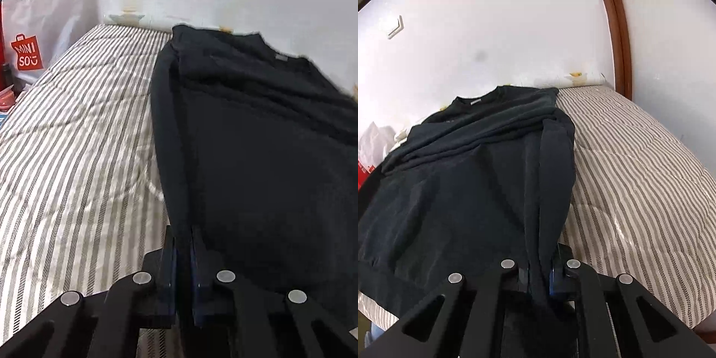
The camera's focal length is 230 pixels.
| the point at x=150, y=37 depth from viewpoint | 42.1cm |
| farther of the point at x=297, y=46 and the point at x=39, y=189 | the point at x=297, y=46 |
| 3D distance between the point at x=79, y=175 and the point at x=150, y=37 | 38.5cm |
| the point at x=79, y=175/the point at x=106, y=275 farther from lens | the point at x=79, y=175 |
